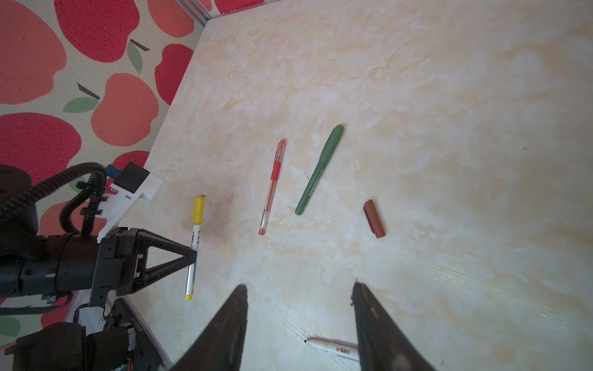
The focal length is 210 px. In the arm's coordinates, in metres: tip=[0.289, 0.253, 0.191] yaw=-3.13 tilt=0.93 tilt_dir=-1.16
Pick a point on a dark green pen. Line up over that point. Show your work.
Dark green pen: pixel (330, 146)
Where the gripper would land: (370, 277)
Gap right in the picture: about -0.035 m
Gap up in the picture: about 0.166 m
Picture right, in the arm's axes = (cos(yaw), sin(yaw)) = (cos(-3.13), sin(-3.13)) = (-1.000, -0.012)
Picture up, in the arm's axes = (-sin(yaw), cos(yaw)) = (0.012, -1.000)
Move = gap right * picture right + gap up * picture up = -0.035 * (-1.000, -0.012) + 0.166 * (0.012, -1.000) = (0.037, -0.166) m
Goal = tip + move = (0.289, 0.253) + (0.037, -0.166) = (0.326, 0.087) m
Distance to move = sqrt(0.037^2 + (-0.166)^2) = 0.170 m
Lined up already (within 0.02 m)? 0.170 >= 0.02, so no
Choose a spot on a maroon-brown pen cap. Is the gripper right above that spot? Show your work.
Maroon-brown pen cap: pixel (369, 209)
Where the gripper would land: (370, 277)
Gap right in the picture: about 0.010 m
Gap up in the picture: about 0.073 m
Picture right, in the arm's axes = (cos(yaw), sin(yaw)) = (cos(-3.13), sin(-3.13)) = (-1.000, -0.012)
Picture up, in the arm's axes = (-sin(yaw), cos(yaw)) = (0.012, -1.000)
Move = gap right * picture right + gap up * picture up = 0.010 * (-1.000, -0.012) + 0.073 * (0.012, -1.000) = (-0.009, -0.073) m
Goal = tip + move = (0.289, 0.253) + (-0.009, -0.073) = (0.280, 0.180) m
Distance to move = sqrt((-0.009)^2 + (-0.073)^2) = 0.074 m
Lined up (within 0.02 m)? 0.074 >= 0.02, so no
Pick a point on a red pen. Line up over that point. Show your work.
Red pen: pixel (283, 142)
Where the gripper would land: (370, 277)
Gap right in the picture: about -0.119 m
Gap up in the picture: about 0.195 m
Picture right, in the arm's axes = (cos(yaw), sin(yaw)) = (cos(-3.13), sin(-3.13)) = (-1.000, -0.012)
Picture up, in the arm's axes = (-sin(yaw), cos(yaw)) = (0.012, -1.000)
Move = gap right * picture right + gap up * picture up = -0.119 * (-1.000, -0.012) + 0.195 * (0.012, -1.000) = (0.121, -0.194) m
Goal = tip + move = (0.289, 0.253) + (0.121, -0.194) = (0.410, 0.059) m
Distance to move = sqrt(0.121^2 + (-0.194)^2) = 0.229 m
Lined up already (within 0.02 m)? 0.229 >= 0.02, so no
